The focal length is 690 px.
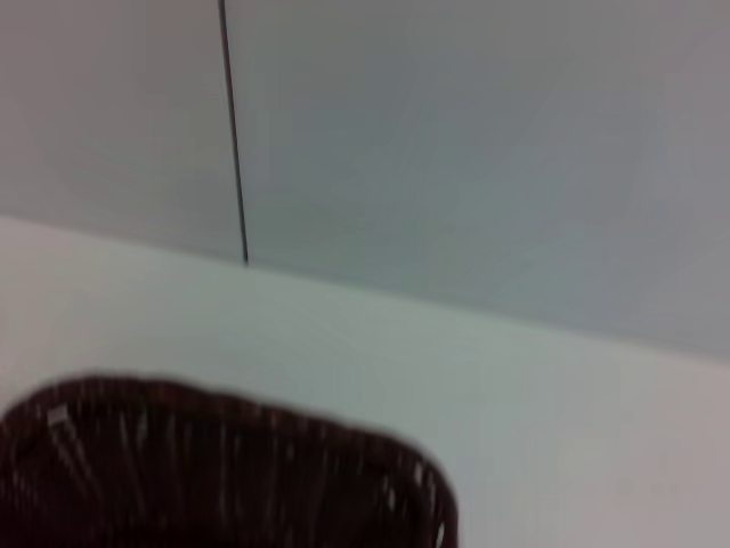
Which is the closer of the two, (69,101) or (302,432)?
(302,432)

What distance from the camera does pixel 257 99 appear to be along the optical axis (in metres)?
0.42

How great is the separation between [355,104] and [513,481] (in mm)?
252

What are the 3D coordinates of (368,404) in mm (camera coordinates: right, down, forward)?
(-3, 87, 465)

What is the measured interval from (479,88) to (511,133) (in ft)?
0.11

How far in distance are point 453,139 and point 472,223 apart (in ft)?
0.22

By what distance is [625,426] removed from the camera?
0.47m

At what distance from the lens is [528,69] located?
368 millimetres

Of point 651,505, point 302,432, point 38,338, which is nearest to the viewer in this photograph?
point 302,432

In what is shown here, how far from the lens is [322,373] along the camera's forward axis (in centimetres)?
48.0

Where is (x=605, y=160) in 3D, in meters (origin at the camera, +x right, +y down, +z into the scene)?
(0.133, -0.066, 0.398)

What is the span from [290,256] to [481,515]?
227mm

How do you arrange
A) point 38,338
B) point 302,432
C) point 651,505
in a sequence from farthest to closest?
point 38,338, point 651,505, point 302,432

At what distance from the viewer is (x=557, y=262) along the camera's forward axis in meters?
0.46

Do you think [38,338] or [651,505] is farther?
[38,338]

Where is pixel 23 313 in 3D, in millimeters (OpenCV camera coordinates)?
(-250, 27, 500)

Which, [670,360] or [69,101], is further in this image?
[670,360]

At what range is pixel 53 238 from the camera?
556 mm

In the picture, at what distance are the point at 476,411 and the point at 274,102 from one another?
24.2cm

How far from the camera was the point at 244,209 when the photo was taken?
1.601 ft

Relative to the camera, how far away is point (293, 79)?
1.322 feet

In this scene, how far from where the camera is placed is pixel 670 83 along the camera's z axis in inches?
14.10

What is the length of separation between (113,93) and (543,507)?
1.219 feet
